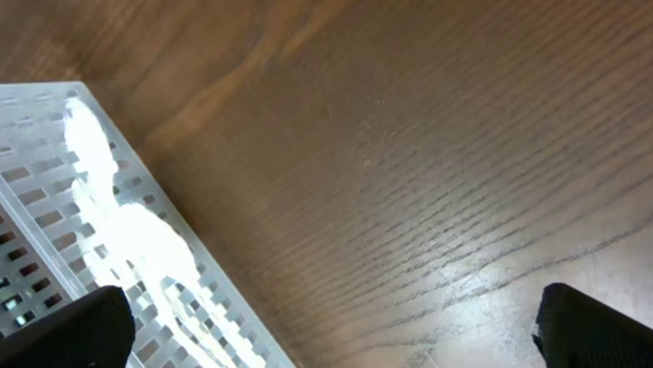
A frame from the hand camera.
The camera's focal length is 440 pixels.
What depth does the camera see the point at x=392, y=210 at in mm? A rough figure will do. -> 234 millimeters
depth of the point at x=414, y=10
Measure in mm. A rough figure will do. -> 197 millimeters
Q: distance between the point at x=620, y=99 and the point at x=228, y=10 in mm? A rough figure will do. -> 192 millimeters
